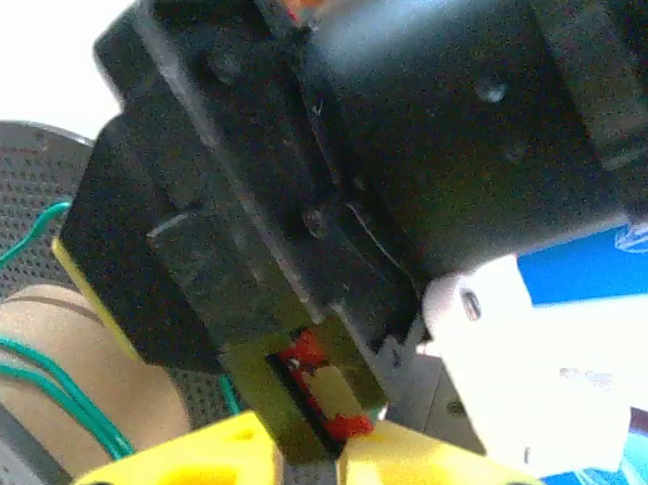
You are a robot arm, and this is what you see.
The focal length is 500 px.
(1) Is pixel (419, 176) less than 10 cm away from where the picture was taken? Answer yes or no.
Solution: yes
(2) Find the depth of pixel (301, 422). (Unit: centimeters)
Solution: 7.3 cm
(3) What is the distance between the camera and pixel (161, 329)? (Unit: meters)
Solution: 0.091 m
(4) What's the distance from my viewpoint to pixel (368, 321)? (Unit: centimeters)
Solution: 7.1 cm
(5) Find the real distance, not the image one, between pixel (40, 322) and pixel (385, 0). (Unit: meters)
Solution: 0.129 m
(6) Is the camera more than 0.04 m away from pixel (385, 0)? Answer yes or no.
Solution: yes
